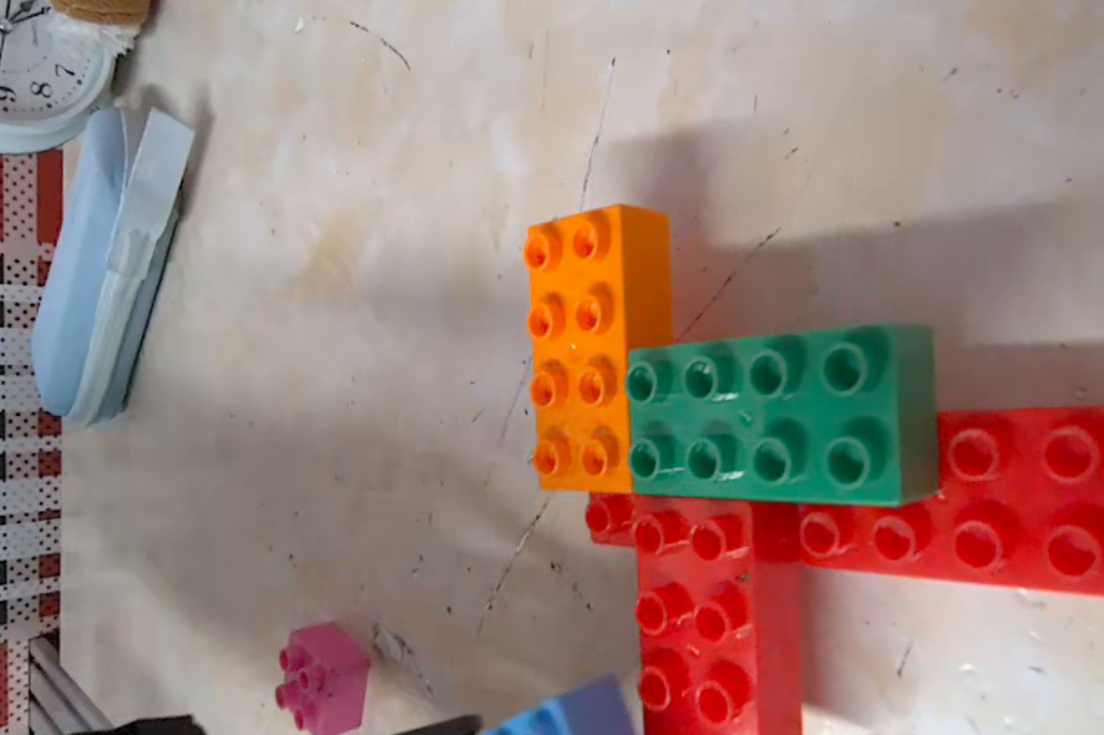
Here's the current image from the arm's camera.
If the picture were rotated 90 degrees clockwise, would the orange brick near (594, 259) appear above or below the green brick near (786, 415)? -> Above.
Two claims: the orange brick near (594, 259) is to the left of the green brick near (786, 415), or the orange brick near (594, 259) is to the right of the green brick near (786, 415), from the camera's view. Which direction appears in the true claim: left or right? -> Left.
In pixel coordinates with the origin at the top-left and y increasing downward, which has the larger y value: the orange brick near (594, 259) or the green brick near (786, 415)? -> The green brick.
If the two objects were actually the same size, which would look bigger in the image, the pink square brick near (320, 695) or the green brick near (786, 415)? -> The green brick.
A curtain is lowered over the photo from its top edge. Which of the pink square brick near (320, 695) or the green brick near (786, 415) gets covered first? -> The green brick.
